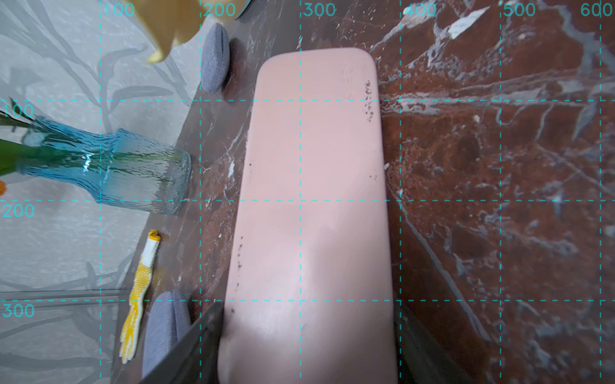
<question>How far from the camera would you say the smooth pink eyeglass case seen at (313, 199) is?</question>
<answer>95 millimeters.</answer>
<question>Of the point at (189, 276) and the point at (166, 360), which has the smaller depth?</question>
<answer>The point at (166, 360).</answer>
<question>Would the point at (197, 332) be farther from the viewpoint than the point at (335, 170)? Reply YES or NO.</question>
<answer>NO.</answer>
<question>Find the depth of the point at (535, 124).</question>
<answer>83 millimeters.</answer>
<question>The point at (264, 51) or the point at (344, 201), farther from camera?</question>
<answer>The point at (264, 51).</answer>
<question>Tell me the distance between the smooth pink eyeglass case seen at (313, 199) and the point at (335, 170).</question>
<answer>16 millimeters.</answer>
